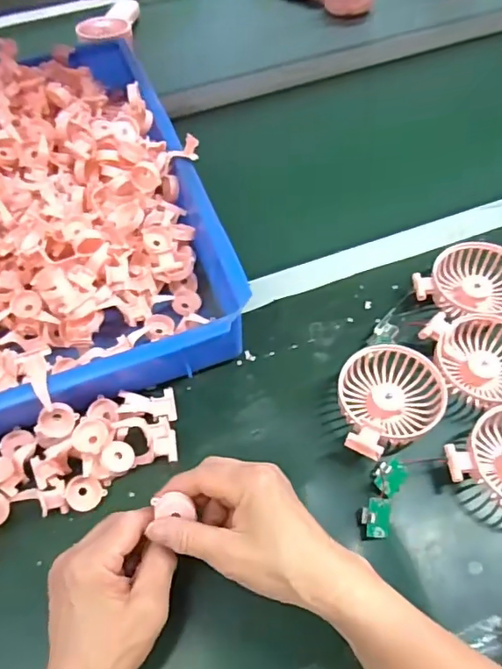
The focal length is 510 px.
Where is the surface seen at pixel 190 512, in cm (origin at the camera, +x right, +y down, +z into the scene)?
(-4.2, 12.6, 35.0)

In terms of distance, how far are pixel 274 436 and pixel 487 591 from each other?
0.20m

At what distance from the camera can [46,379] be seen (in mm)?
409

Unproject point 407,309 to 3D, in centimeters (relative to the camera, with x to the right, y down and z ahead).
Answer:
(16.0, -2.3, 53.3)

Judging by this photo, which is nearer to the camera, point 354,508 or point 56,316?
point 354,508

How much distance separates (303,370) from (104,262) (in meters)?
0.22

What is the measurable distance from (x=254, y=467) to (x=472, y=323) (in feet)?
0.93

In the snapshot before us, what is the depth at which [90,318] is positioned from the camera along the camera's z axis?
45.9 centimetres

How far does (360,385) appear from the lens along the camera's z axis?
47.3 centimetres

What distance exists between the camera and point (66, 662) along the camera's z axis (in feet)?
0.98

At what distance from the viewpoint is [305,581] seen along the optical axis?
30.8 centimetres

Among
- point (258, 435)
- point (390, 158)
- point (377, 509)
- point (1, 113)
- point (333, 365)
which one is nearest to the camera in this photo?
point (377, 509)

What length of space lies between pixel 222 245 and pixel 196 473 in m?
0.23

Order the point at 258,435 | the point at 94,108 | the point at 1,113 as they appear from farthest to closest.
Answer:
the point at 94,108 → the point at 1,113 → the point at 258,435

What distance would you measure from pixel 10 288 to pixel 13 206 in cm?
8.5

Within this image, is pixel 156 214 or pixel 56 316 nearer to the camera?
pixel 56 316

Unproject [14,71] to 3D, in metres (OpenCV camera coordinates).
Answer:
(-0.255, -0.282, 0.559)

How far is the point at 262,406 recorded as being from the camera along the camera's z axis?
1.518 feet

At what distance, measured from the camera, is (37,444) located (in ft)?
1.44

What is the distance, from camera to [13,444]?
1.424 feet

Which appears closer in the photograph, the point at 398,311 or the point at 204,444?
the point at 204,444

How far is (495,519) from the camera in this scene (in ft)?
1.39

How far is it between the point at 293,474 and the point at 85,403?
0.626 feet
